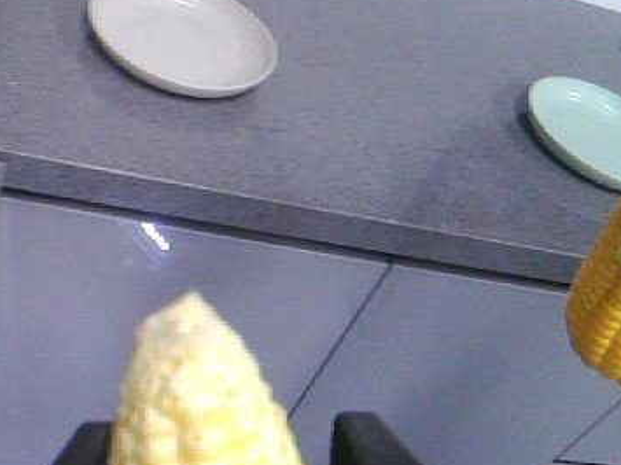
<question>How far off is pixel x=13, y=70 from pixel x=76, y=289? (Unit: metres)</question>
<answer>0.217 m</answer>
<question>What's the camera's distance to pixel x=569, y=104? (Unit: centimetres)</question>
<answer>109.1 cm</answer>
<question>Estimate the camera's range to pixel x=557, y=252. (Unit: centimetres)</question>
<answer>88.3 cm</answer>
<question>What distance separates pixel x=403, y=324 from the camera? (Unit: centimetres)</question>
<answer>93.8 cm</answer>
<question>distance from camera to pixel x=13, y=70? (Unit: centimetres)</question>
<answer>76.5 cm</answer>
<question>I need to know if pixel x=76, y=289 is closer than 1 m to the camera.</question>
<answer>Yes</answer>
